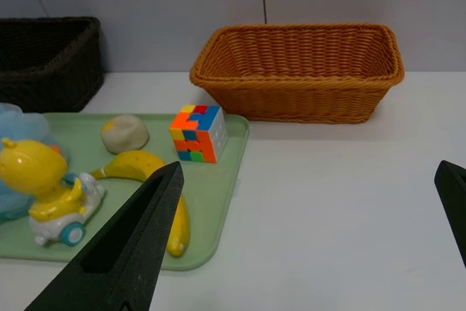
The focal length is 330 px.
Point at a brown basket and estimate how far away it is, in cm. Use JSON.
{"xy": [264, 58], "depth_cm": 58.8}
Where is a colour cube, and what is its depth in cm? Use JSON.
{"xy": [198, 129], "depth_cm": 41.6}
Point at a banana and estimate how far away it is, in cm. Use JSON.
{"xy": [135, 164], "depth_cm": 41.4}
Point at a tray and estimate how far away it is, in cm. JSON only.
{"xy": [209, 178], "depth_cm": 43.2}
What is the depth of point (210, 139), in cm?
42.3
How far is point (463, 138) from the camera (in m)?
0.463
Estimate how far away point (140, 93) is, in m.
0.598
